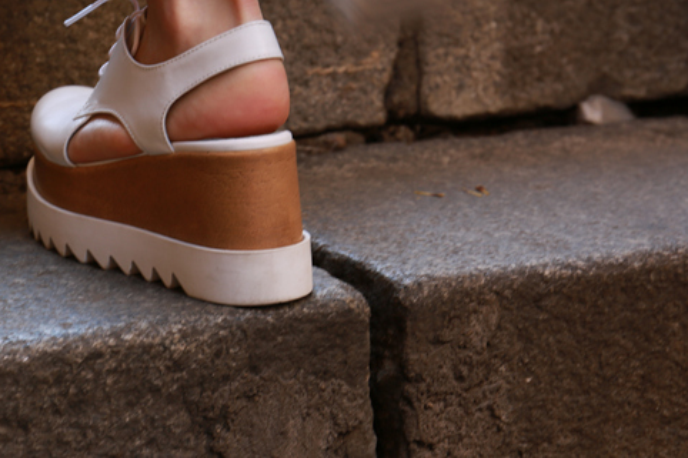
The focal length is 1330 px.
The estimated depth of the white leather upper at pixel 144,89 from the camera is 97.6 cm.
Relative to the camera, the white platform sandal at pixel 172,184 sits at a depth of 97.4 cm.
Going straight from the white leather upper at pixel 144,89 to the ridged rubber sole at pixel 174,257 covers 12.5 cm.
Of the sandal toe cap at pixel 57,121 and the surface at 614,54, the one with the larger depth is the surface at 614,54.
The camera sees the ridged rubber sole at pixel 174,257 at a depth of 97.8 cm.
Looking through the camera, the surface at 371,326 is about 99.5 cm away.
